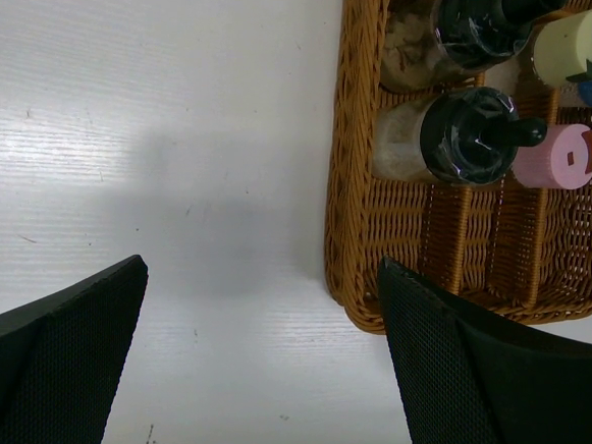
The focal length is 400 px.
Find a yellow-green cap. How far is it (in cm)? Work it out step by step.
Position in the image: (568, 44)
Edge pixels: (563, 18), (576, 82)
Size in the image = √((576 − 563)² + (82 − 18)²) = 65 px
True size ≈ 4.6 cm
Depth = focal length × true size ÷ size in the image = 400 × 4.6 ÷ 65 = 28.3 cm
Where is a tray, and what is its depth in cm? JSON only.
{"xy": [509, 247], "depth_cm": 38.1}
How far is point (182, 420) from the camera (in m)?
0.340
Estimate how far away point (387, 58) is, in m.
0.317
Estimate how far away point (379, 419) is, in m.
0.403
